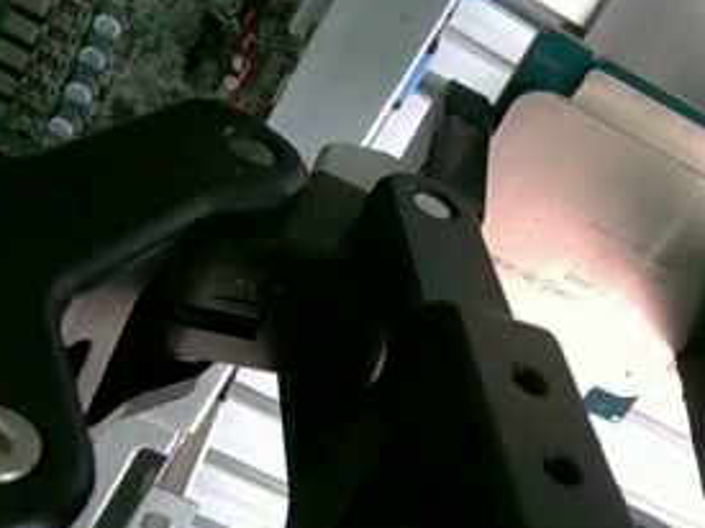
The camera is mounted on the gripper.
the surface at 698,219 z-depth: 0.139 m
the surface at 206,90 depth value: 0.342 m
sensor-to-surface at 631,242 distance: 0.142 m
